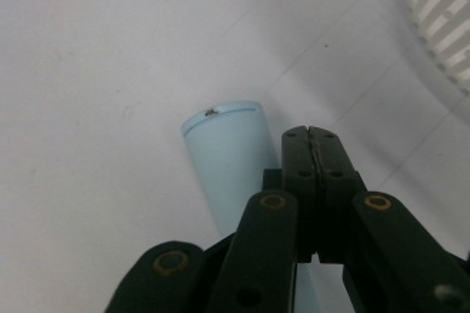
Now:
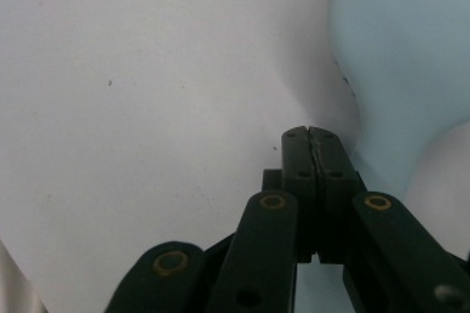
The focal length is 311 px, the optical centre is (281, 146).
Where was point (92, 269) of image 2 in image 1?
out of view
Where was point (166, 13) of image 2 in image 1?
out of view
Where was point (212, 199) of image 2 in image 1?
out of view
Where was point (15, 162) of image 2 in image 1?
out of view
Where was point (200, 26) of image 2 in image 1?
out of view
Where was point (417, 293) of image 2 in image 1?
on the gripper
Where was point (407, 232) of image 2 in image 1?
on the gripper
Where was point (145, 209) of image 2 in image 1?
out of view
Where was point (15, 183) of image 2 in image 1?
out of view
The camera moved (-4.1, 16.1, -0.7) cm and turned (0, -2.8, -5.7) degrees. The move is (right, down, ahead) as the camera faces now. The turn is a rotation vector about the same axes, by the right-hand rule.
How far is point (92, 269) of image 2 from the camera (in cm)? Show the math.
Same point in image 1: out of view, so can't triangulate
Depth ≈ 13.1 cm
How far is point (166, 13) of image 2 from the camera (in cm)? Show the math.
Same point in image 1: out of view, so can't triangulate
Depth ≈ 13.4 cm
